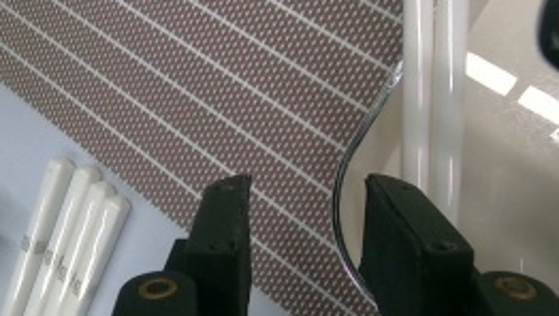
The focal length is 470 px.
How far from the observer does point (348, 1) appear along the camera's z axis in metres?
0.136

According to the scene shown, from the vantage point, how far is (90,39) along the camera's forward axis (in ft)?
0.537

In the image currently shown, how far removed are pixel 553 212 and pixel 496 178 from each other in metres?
0.016

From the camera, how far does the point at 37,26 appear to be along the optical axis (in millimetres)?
172

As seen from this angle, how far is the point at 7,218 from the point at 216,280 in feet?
0.458

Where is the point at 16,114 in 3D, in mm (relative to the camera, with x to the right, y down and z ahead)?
(-100, -17, 175)

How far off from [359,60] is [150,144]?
2.87 inches

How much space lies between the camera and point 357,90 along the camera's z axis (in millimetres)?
134

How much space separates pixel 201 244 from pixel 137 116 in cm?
9.5

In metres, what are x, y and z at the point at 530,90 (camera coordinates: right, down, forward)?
(0.063, -0.017, 0.118)

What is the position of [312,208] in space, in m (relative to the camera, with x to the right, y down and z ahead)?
(0.010, 0.015, 0.137)

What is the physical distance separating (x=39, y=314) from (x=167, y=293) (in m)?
0.123

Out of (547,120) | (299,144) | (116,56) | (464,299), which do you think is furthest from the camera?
(116,56)

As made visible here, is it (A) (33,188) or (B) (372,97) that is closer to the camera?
(B) (372,97)

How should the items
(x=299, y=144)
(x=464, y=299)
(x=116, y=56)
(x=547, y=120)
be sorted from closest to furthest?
(x=464, y=299)
(x=547, y=120)
(x=299, y=144)
(x=116, y=56)

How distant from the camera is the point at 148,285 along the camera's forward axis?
2.70 inches

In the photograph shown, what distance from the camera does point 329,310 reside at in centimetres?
13.5

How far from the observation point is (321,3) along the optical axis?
0.138 metres

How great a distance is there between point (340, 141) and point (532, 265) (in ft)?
0.194

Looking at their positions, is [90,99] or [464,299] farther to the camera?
[90,99]

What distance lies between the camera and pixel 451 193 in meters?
0.091

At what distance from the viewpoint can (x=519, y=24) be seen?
0.120 m

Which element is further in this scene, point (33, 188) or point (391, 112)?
point (33, 188)
